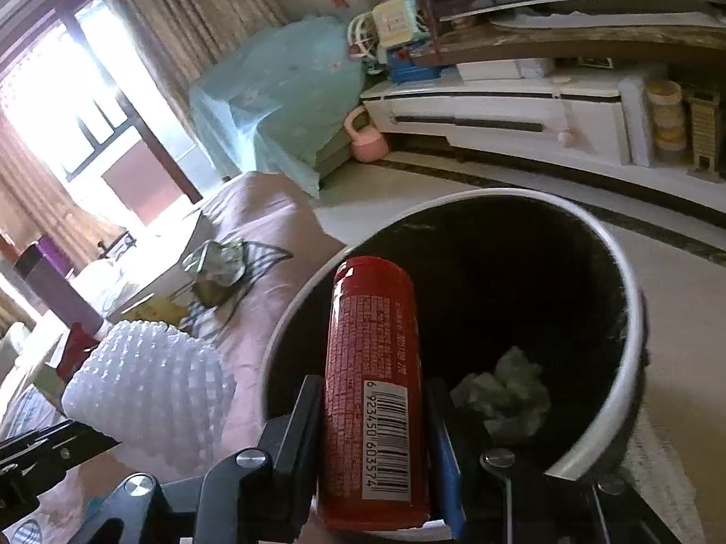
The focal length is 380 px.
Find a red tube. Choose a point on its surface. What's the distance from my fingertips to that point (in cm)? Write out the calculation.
Where the fingertips would meet: at (373, 393), depth ≈ 12.9 cm
Red tube: at (373, 390), depth ≈ 10.2 cm
Ahead = object depth - fingertip depth = 10.2 - 12.9 = -2.7 cm
Right of the fingertips ≈ 0.0 cm
Down from the fingertips ≈ -0.9 cm
Distance = √(ahead² + right² + down²) = √((-2.7)² + 0.0² + (-0.9)²) = 2.8 cm
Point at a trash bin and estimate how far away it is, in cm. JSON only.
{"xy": [632, 334], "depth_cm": 11.6}
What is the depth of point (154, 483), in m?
0.064
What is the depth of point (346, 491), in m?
0.085
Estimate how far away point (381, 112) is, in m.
1.495
